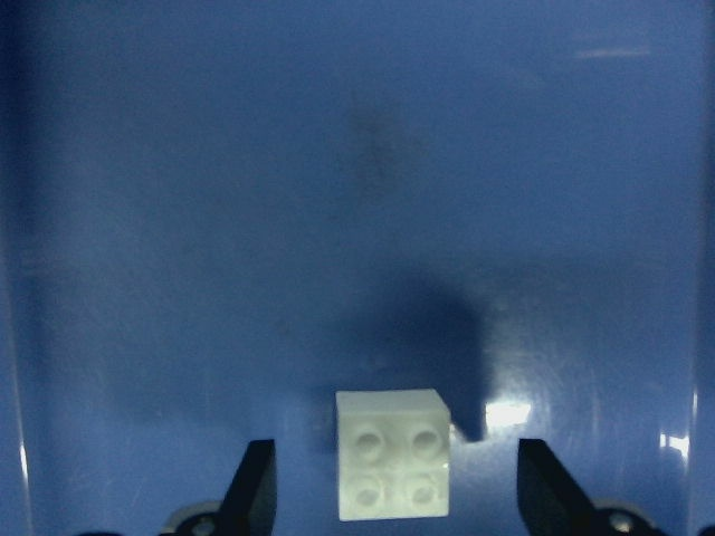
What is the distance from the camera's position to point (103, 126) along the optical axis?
0.556 ft

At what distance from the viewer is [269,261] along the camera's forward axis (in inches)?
7.00

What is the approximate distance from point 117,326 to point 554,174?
0.159m

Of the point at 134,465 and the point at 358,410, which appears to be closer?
the point at 358,410

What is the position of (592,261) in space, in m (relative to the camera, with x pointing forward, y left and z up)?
(0.184, -0.083, 0.003)

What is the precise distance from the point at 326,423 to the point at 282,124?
0.105 meters

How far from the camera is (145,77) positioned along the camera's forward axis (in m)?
0.169

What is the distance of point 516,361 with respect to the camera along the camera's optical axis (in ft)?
0.612

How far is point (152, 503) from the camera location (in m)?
0.185

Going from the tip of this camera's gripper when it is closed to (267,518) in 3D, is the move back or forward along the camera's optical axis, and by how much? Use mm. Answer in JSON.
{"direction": "back", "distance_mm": 24}

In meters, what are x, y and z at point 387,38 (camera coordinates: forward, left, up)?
(0.172, -0.009, 0.077)

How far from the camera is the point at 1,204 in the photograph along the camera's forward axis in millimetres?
153

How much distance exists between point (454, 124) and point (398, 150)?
2.1cm

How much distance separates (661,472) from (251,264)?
0.171 metres

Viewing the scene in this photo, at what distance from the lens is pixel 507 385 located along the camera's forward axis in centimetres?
18.7

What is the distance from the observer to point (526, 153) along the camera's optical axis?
0.179 m

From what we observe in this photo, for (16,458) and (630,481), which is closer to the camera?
(16,458)

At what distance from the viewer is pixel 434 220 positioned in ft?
0.588

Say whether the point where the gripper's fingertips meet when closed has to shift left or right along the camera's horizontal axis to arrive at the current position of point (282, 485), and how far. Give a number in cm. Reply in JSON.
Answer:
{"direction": "left", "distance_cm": 4.1}

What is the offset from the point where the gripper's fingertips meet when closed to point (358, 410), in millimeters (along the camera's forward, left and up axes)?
(2, 13, 13)

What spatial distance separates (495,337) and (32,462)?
158mm

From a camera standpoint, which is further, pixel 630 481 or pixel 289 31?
pixel 630 481

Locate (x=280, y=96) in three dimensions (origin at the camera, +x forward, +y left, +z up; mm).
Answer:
(172, 26, 58)

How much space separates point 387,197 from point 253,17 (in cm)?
7.3

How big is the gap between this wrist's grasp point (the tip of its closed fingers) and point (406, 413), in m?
0.013
